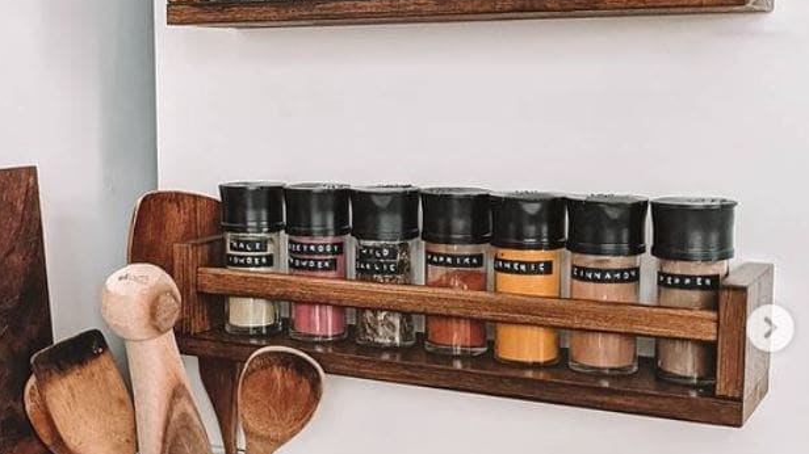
**Kindly provide the distance between the wooden cooking utensil @ <160, 385> and the orange spice in jar @ <528, 269>. Answer in a sentence.**
The wooden cooking utensil @ <160, 385> and the orange spice in jar @ <528, 269> are 0.25 meters apart.

**How far back from the lens is the orange spice in jar @ <528, 269>? Answer in a sentence.**
In this image, the depth of the orange spice in jar @ <528, 269> is roughly 1.22 meters.

**Could you estimate how far the wooden spice rack @ <512, 310> is from the camera? Answer in a sentence.**
The range from the camera to the wooden spice rack @ <512, 310> is 1.21 meters.

**What's the 3D distance the wooden spice rack @ <512, 310> to pixel <754, 42>? Answer in a sentence.**
The actual distance between the wooden spice rack @ <512, 310> and pixel <754, 42> is close to 0.21 meters.

**what depth is the wooden cooking utensil @ <160, 385> at
Answer in a sentence.**
The wooden cooking utensil @ <160, 385> has a depth from the camera of 1.31 meters.

**Which is further into the scene, pixel <754, 42> or pixel <349, 391>? Answer in a sentence.**
Of pixel <754, 42> and pixel <349, 391>, the one with the larger depth is pixel <349, 391>.

**Give me the depth of pixel <267, 236>. Answer in a sentence.**
From where the picture was taken, pixel <267, 236> is about 1.32 meters away.

